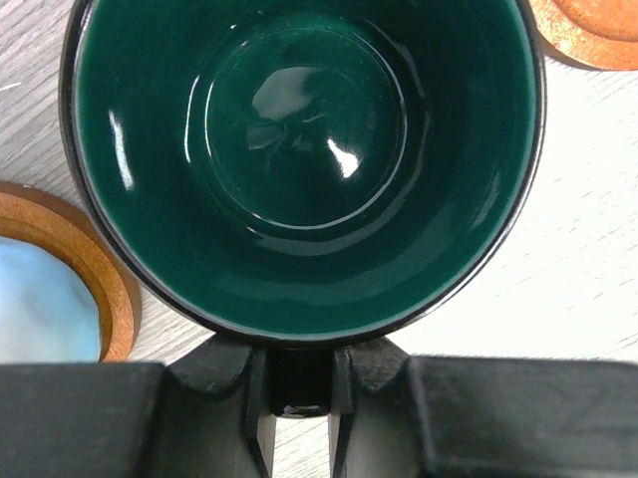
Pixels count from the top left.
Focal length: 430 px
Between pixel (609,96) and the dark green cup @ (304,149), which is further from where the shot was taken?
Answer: Pixel (609,96), it's more distant.
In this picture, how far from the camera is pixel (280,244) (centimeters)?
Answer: About 13.7 centimeters from the camera.
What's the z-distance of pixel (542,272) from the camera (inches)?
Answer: Its depth is about 8.2 inches.
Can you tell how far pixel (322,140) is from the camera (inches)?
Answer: It's 5.7 inches away.
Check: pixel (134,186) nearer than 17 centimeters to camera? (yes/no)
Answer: Yes
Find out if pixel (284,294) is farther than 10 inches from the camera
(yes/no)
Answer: No
